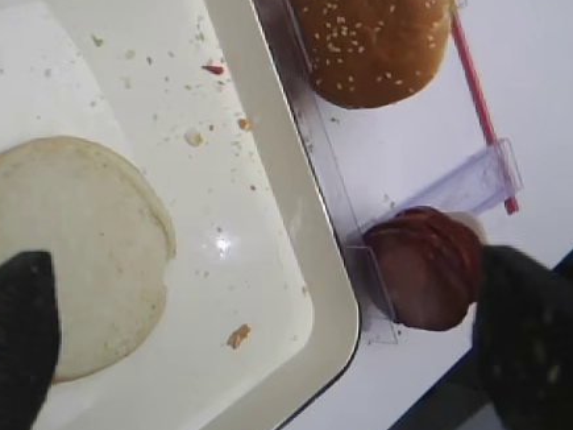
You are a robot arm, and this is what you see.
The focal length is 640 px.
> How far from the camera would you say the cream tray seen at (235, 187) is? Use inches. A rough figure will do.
12 in
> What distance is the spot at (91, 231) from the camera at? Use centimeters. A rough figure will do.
26 cm
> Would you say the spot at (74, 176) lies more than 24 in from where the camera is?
no
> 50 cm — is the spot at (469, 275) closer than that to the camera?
yes
